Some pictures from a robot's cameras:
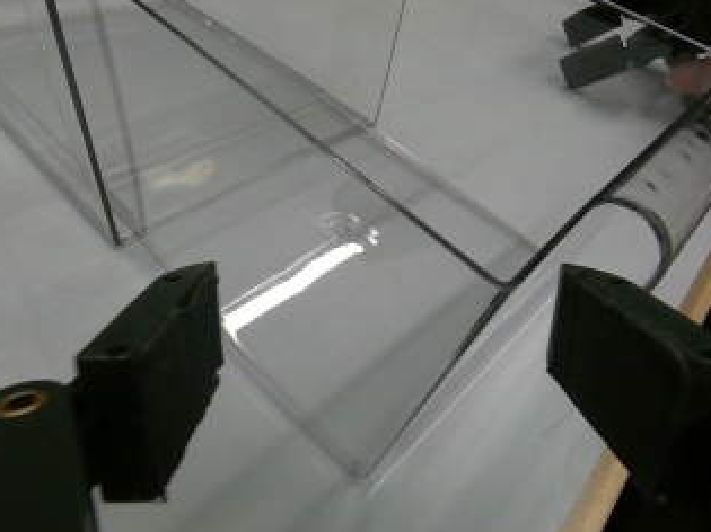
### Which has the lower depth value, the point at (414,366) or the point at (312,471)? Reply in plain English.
Of the point at (414,366) and the point at (312,471), the shallower in depth is the point at (312,471).

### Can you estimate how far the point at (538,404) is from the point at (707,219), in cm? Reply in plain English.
The point at (707,219) and the point at (538,404) are 18.6 centimeters apart.

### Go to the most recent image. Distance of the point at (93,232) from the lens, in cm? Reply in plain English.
The camera is separated from the point at (93,232) by 19.2 centimeters.

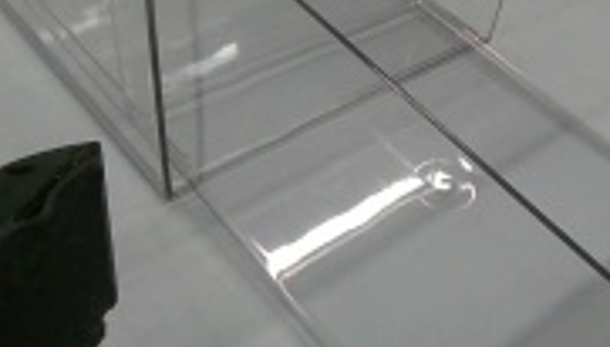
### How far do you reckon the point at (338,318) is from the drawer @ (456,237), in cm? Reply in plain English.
The distance of the point at (338,318) from the drawer @ (456,237) is about 5.0 centimeters.

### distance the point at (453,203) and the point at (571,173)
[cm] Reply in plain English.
distance from the point at (453,203) to the point at (571,173) is roughly 5.0 centimeters

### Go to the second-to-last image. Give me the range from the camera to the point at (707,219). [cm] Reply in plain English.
The estimated depth of the point at (707,219) from the camera is 28.1 centimeters.

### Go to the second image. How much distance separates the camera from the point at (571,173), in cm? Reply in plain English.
The distance between the lens and the point at (571,173) is 25.9 centimeters.

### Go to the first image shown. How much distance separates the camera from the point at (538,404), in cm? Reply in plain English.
In camera coordinates, the point at (538,404) has a depth of 17.7 centimeters.

